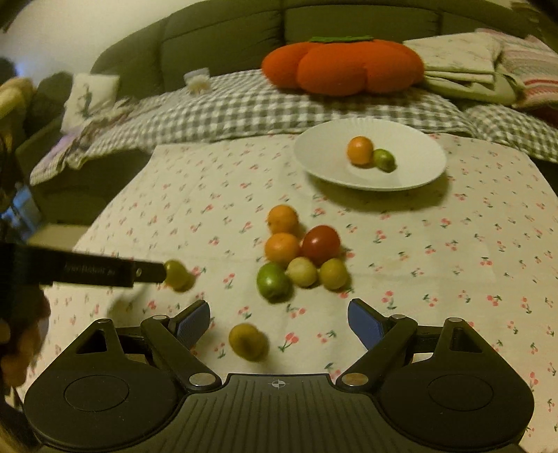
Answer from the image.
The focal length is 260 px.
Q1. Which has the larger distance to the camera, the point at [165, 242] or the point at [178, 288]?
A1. point at [165, 242]

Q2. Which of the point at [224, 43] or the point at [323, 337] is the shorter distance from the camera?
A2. point at [323, 337]

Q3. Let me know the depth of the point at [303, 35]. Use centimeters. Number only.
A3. 72.6

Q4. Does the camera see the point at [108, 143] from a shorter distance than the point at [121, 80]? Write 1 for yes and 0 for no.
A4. 1

